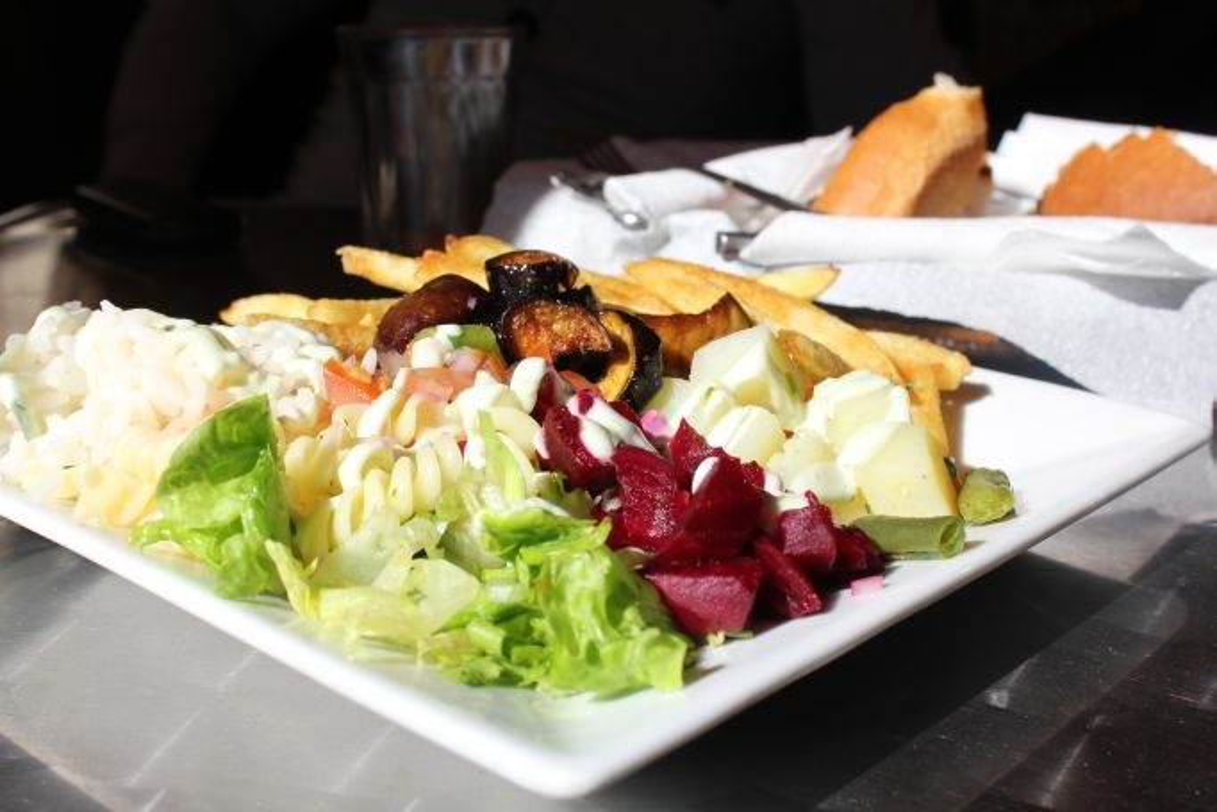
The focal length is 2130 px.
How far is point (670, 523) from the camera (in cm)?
48.3
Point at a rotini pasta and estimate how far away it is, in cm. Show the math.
Location: (377, 488)
Edge pixels: (297, 529), (459, 447)
Size in pixels = sqrt((459 - 297)^2 + (529 - 447)^2) = 182 px
Physical size: about 4.2 cm
Depth = focal length * physical size / size in pixels = 2130 * 4.2 / 182 = 49.2 cm
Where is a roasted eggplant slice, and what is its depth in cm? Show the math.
Location: (555, 336)
Edge pixels: (502, 320), (611, 352)
Size in pixels = sqrt((611 - 502)^2 + (352 - 320)^2) = 114 px
Physical size: about 3.0 cm
Depth = focal length * physical size / size in pixels = 2130 * 3.0 / 114 = 56.1 cm
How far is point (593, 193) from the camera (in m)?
0.789
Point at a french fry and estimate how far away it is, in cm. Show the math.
Location: (764, 309)
Edge pixels: (629, 263), (900, 377)
Size in pixels = sqrt((900 - 629)^2 + (377 - 263)^2) = 294 px
Physical size: about 8.6 cm
Depth = focal length * physical size / size in pixels = 2130 * 8.6 / 294 = 62.3 cm
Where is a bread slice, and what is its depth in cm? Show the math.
Location: (916, 159)
Edge pixels: (816, 209), (987, 120)
Size in pixels = sqrt((987 - 816)^2 + (209 - 120)^2) = 193 px
Physical size: about 6.9 cm
Depth = focal length * physical size / size in pixels = 2130 * 6.9 / 193 = 76.2 cm
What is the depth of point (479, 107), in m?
0.827
